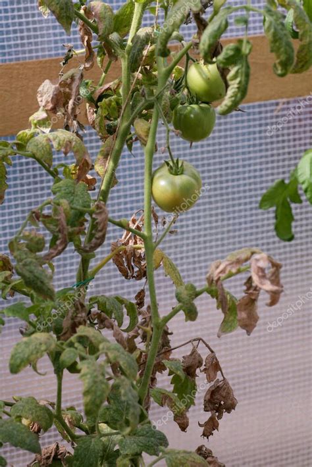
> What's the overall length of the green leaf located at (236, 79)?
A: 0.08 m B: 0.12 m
A
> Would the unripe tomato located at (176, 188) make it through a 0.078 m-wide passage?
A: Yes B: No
A
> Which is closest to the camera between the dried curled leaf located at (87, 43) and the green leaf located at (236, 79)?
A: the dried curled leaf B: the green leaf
B
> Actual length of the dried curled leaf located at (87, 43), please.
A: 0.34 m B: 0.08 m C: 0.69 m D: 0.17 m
B
